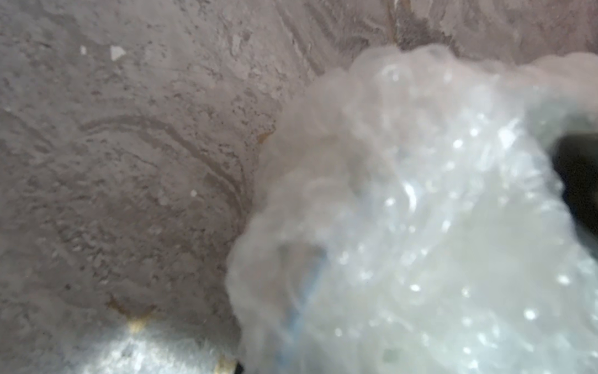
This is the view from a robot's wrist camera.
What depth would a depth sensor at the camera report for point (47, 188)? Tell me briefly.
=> Approximately 8.7 cm.
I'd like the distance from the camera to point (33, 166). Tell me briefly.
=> Estimated at 8.4 cm.
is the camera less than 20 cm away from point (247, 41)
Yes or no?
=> Yes
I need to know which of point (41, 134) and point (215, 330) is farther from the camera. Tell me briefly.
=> My answer is point (215, 330).
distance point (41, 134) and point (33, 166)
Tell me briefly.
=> Looks like 0.7 cm.
